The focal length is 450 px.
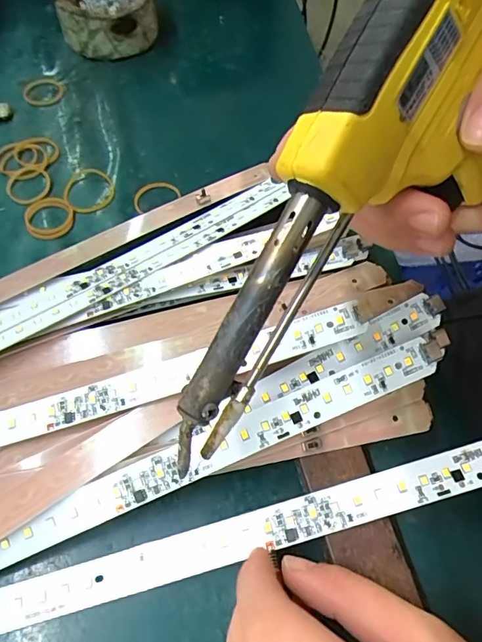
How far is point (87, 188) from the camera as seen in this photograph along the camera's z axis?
31.6cm

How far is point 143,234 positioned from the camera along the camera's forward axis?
0.28 m

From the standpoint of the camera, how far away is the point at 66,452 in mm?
201

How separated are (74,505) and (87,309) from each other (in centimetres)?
9.8

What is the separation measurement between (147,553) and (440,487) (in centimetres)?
12.9

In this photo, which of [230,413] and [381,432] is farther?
[381,432]

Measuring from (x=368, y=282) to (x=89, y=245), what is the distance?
16.7cm

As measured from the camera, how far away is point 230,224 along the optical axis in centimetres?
27.4

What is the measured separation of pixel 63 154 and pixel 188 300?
175 mm

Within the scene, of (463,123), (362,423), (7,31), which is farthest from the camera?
(7,31)

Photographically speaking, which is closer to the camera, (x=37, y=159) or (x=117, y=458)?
(x=117, y=458)

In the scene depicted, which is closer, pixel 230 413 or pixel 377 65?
pixel 377 65

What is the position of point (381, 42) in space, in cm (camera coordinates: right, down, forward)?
(4.2, -8.3, 13.4)

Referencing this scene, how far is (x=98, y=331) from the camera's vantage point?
24.1 cm

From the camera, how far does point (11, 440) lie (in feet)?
0.69

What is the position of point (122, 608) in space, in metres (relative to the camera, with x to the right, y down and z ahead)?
(-0.050, 0.122, 0.192)

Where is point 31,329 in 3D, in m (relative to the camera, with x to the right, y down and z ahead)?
(-0.109, 0.005, 0.236)

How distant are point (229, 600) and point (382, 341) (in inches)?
5.23

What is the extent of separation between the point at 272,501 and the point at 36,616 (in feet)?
0.36

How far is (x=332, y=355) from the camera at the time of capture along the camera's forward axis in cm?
21.2

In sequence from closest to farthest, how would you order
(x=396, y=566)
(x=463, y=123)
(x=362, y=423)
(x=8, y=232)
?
1. (x=463, y=123)
2. (x=396, y=566)
3. (x=362, y=423)
4. (x=8, y=232)

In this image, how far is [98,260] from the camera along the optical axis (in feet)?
0.88

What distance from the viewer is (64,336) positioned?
24.0cm
